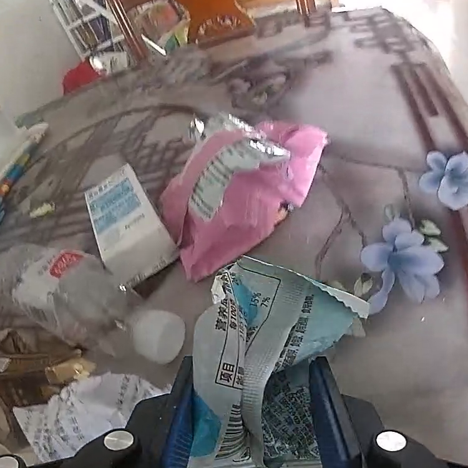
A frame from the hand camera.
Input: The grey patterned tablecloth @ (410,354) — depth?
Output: Estimated at 192 millimeters.
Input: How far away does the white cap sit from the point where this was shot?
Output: It's 215 millimeters away.
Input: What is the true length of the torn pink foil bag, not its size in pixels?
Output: around 128 millimeters
